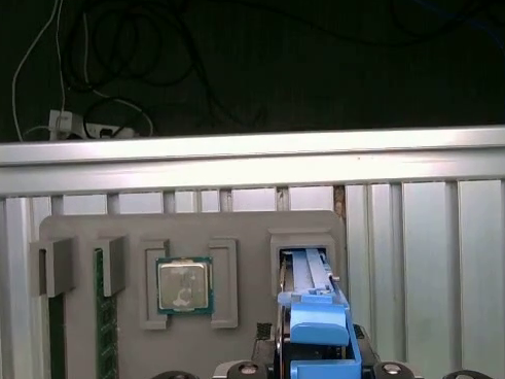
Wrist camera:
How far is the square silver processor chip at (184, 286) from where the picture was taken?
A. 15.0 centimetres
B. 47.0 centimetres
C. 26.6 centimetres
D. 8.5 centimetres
C.
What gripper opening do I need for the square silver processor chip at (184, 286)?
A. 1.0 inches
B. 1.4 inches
B.
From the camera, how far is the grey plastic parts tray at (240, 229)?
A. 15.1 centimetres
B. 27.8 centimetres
B.
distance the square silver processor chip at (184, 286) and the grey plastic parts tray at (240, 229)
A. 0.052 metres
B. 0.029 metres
A.
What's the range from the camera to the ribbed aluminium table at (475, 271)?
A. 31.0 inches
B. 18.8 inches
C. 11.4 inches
C.
